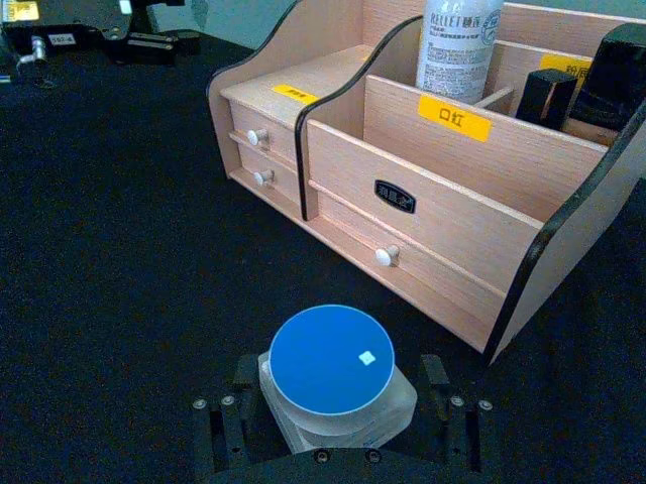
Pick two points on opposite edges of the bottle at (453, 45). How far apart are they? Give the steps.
Physical size ≈ 4.3 cm
Edges: (421, 39), (491, 53)
Apparent size = √((491 − 421)² + (53 − 39)²) = 71 px
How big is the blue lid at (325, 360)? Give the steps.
Physical size ≈ 5.3 cm
Edges: (270, 360), (394, 360)
Apparent size = 394 − 270 = 124 px
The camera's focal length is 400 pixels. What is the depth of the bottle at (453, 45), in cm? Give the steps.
Distance = focal length × physical size / apparent size = 400 × 4.3 / 71 = 24.2 cm
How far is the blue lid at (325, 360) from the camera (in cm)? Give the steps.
Distance = focal length × physical size / apparent size = 400 × 5.3 / 124 = 17.1 cm
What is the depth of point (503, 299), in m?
0.205
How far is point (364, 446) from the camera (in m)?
0.180
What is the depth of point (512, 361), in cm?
22.5
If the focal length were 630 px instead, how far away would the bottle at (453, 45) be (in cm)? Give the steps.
Distance = focal length × physical size / apparent size = 630 × 4.3 / 71 = 38.2 cm
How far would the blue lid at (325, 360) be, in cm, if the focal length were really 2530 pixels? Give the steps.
Distance = focal length × physical size / apparent size = 2530 × 5.3 / 124 = 108.1 cm
